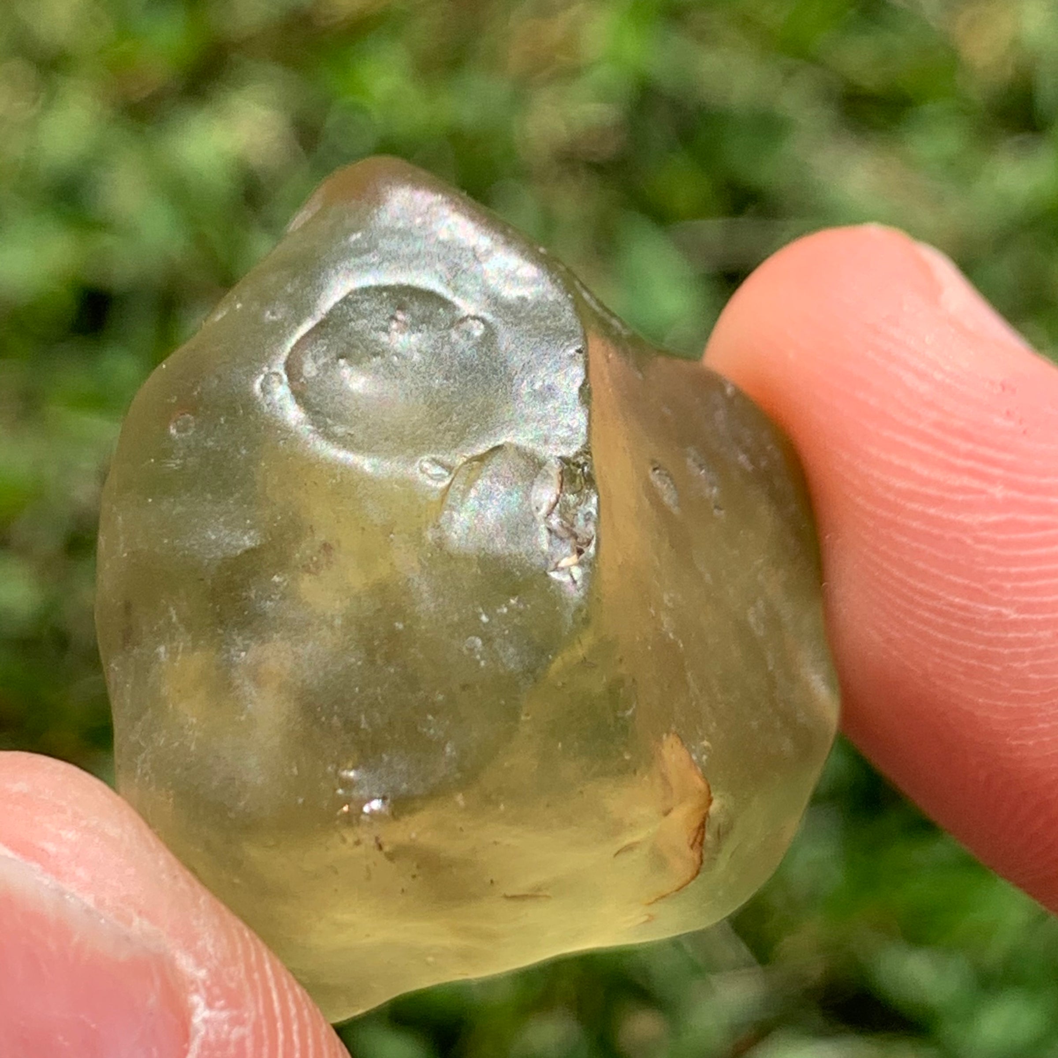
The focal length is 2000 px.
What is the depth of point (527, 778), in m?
0.075
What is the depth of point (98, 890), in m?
0.076
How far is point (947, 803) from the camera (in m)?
0.098
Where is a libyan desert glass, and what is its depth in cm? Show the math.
Location: (453, 609)
Edge pixels: (281, 241), (612, 940)
Span in the image = sqrt((612 - 281)^2 + (940 - 241)^2) = 773 px
Physical span ≈ 3.0 cm
Distance from the camera = focal length * physical span / span in the image = 2000 * 3.0 / 773 = 7.8 cm
